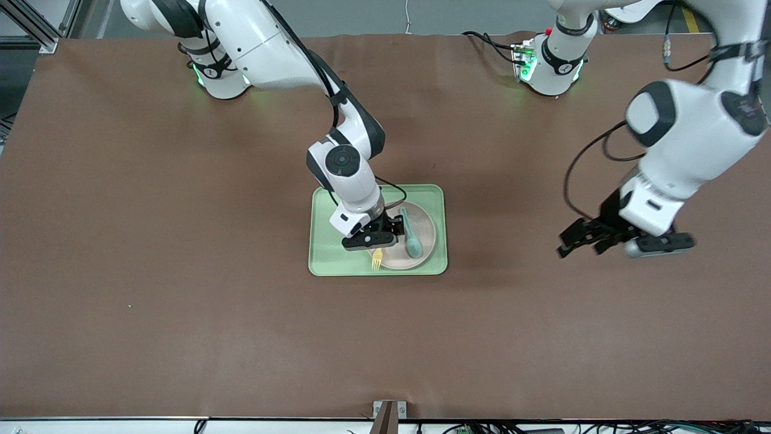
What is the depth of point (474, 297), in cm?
106.3
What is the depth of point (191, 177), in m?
1.208
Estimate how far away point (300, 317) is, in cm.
105.2
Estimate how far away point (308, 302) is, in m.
1.067
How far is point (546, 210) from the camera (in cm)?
114.7
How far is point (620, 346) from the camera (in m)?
1.011
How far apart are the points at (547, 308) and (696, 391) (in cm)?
38.4
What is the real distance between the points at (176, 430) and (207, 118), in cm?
89.4
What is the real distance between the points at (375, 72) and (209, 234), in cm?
73.2
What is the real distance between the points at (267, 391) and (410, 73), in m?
1.037
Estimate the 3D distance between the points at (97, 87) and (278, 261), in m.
0.890
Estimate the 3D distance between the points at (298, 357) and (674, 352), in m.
0.951
